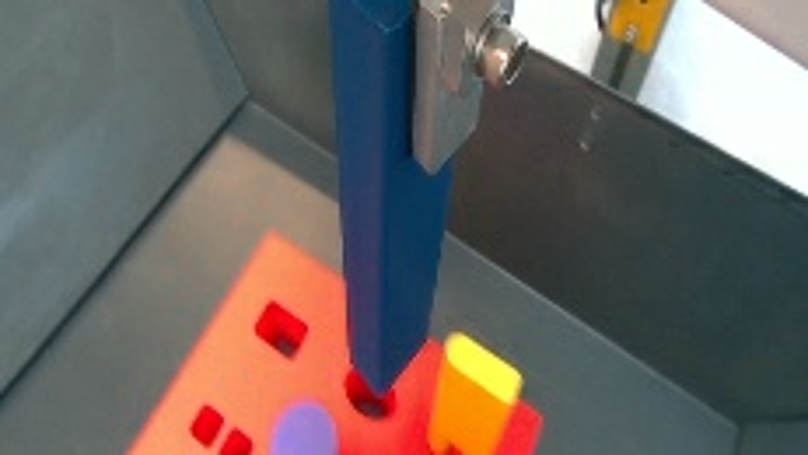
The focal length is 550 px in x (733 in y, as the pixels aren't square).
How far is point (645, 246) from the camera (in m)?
0.405
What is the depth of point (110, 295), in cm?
46.4
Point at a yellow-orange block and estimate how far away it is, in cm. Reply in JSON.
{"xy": [477, 393], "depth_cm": 28.4}
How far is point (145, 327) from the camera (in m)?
0.451
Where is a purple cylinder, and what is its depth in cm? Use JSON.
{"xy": [306, 439], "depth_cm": 26.4}
